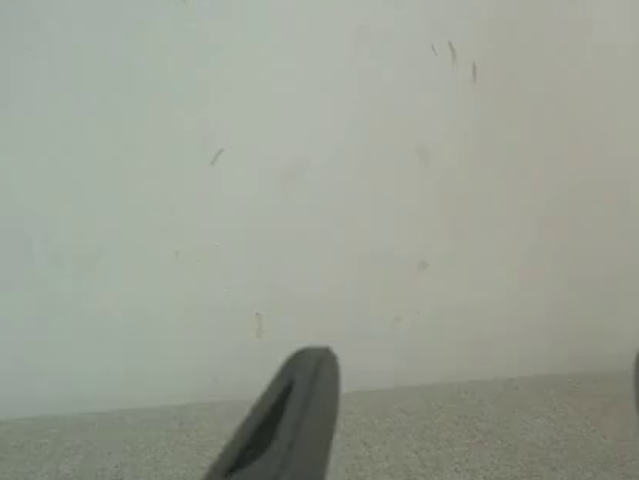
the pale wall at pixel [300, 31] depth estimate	52.5 centimeters.
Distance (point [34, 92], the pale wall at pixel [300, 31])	16.4 centimeters.
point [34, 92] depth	51.7 centimeters.
